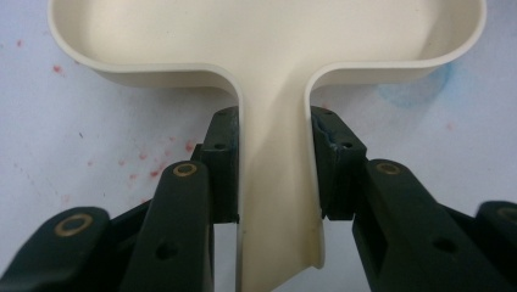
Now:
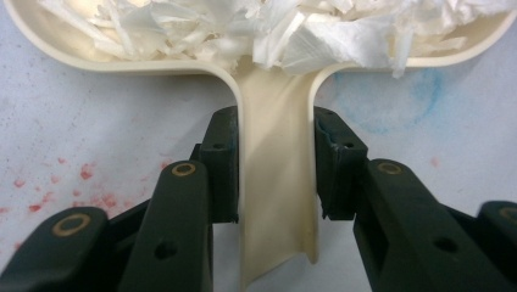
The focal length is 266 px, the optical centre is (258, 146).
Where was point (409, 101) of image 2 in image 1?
[427, 81]
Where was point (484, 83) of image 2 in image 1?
[486, 63]
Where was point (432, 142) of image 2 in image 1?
[447, 112]
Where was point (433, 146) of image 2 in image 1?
[448, 115]
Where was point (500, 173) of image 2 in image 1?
[504, 133]
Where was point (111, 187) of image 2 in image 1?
hidden
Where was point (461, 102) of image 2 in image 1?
[468, 79]
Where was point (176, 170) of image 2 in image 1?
on the gripper
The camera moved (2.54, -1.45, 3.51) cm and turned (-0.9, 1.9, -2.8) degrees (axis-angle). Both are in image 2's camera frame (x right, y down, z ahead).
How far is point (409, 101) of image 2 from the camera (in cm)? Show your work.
Same point in image 1: (427, 81)
Lens distortion: small
Without the rotation = (427, 81) rotated by (0.9, -1.9, 2.8) degrees = (418, 86)
Disparity in y = 86 - 101 = -15 px
Pixels from centre = 86 - 146 = -60 px
Depth = (focal length * move down - pixels from centre * move ahead) / disparity = (266 * (-1.45) - (-60) * 3.51) / (-15) = (-385.7 - (-210.6)) / (-15) = -175.1 / (-15) = 11.7 cm
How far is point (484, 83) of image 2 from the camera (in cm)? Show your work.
Same point in image 1: (486, 63)
Lens distortion: small
Without the rotation = (486, 63) rotated by (0.9, -1.9, 2.8) degrees = (476, 72)
Disparity in y = 72 - 83 = -11 px
Pixels from centre = 72 - 146 = -74 px
Depth = (focal length * move down - pixels from centre * move ahead) / disparity = (266 * (-1.45) - (-74) * 3.51) / (-11) = (-385.7 - (-259.74)) / (-11) = -125.96 / (-11) = 11.5 cm
